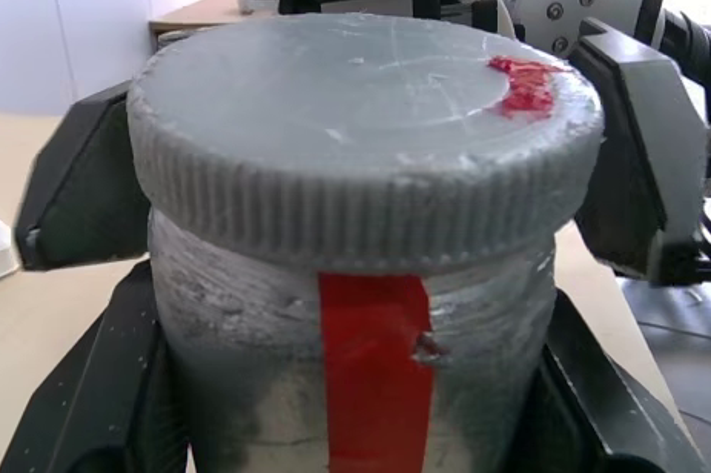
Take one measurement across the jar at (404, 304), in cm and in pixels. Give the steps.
Physical size ≈ 4.2 cm
Endpoints: (158, 304), (552, 304)
Size in pixels = 552 − 158 = 394 px
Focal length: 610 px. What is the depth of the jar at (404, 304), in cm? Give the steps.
Depth = focal length × physical size / size in pixels = 610 × 4.2 / 394 = 6.5 cm
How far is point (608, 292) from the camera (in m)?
0.346
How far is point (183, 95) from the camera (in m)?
0.063
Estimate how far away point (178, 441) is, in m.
0.073
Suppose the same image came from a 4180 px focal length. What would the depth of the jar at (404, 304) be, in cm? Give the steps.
Depth = focal length × physical size / size in pixels = 4180 × 4.2 / 394 = 44.6 cm
